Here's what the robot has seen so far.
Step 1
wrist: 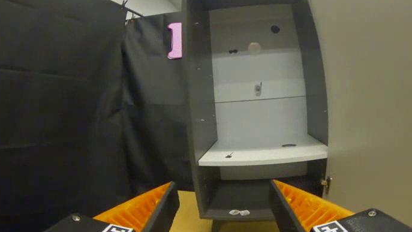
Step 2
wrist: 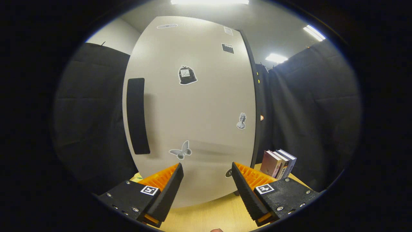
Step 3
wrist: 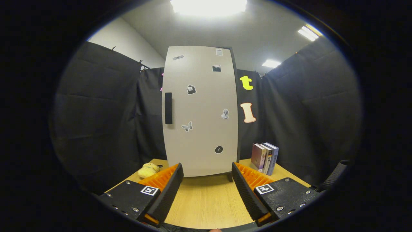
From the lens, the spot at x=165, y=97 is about 37.2 centimetres away.
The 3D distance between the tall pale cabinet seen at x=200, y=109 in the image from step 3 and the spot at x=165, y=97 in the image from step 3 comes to 14.9 centimetres.
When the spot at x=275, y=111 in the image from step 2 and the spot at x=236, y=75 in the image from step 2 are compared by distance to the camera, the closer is the spot at x=236, y=75 in the image from step 2.
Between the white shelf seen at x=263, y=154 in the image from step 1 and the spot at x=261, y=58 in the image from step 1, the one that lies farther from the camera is the spot at x=261, y=58 in the image from step 1.
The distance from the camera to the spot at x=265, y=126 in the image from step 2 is 115.6 centimetres.
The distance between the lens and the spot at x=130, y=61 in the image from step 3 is 79.4 centimetres.
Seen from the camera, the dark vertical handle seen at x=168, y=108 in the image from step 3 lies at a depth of 37.5 centimetres.
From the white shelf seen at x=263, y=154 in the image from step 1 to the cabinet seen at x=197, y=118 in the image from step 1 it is 20.4 centimetres.
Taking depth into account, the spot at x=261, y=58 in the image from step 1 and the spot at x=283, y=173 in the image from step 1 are 51.8 centimetres apart.
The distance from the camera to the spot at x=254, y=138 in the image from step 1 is 69.7 centimetres.
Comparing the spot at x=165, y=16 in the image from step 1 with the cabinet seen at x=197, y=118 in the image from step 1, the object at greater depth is the spot at x=165, y=16 in the image from step 1.
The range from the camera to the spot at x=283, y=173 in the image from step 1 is 67.4 centimetres.
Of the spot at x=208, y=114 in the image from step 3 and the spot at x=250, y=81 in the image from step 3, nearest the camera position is the spot at x=208, y=114 in the image from step 3.
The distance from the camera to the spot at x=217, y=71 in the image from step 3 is 44.5 centimetres.
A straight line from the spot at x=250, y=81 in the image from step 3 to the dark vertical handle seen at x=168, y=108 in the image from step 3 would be 162.7 centimetres long.
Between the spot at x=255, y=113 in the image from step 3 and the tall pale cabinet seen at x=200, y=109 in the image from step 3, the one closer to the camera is the tall pale cabinet seen at x=200, y=109 in the image from step 3.
